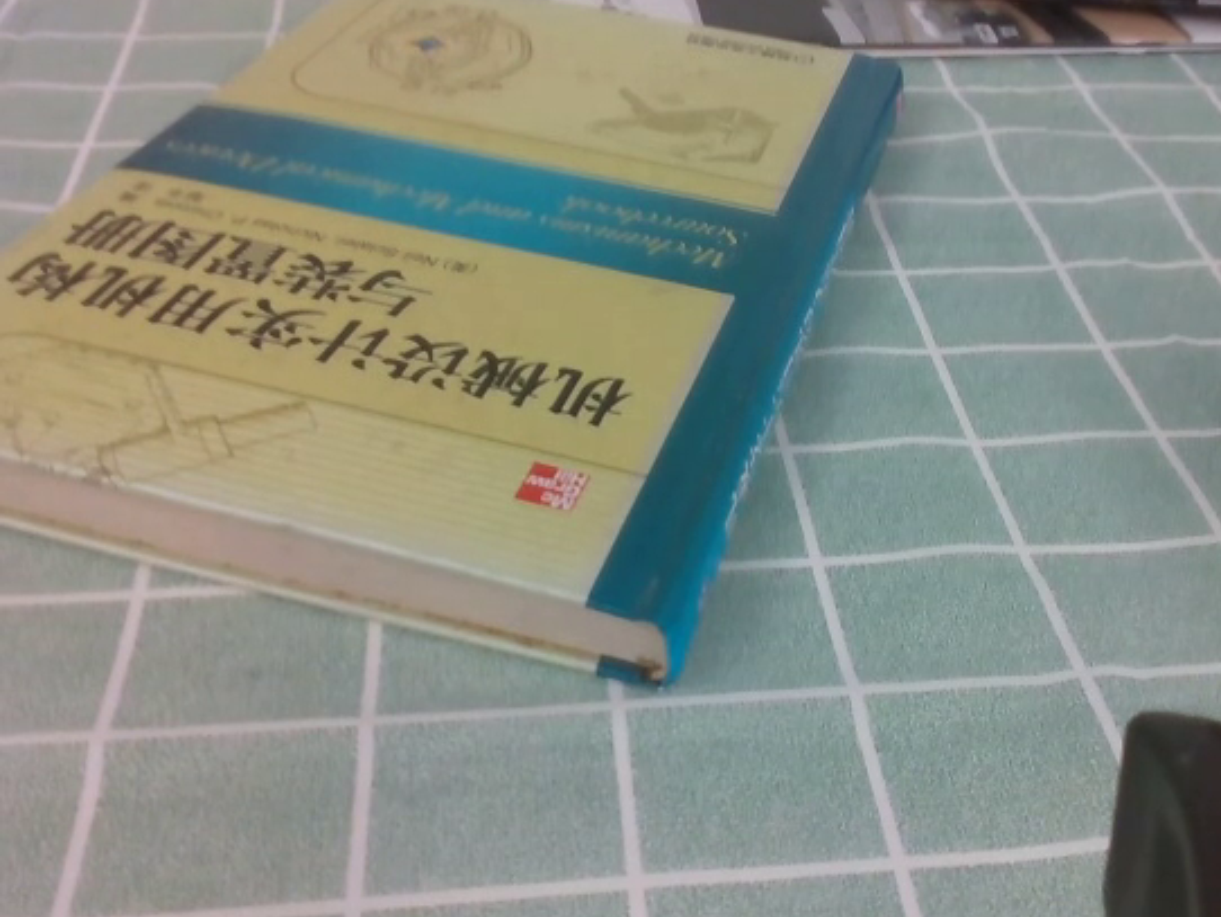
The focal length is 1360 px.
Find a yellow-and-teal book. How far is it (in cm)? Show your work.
Pixel: (406, 309)
Endpoints: (68, 203), (784, 376)
Size in pixels = sqrt((784 - 68)^2 + (376 - 203)^2) = 737 px
Actual size ≈ 19.2 cm
Depth = focal length * actual size / size in pixels = 1360 * 19.2 / 737 = 35.4 cm
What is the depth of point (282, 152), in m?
0.38
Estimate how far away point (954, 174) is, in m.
0.45
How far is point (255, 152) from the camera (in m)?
0.38
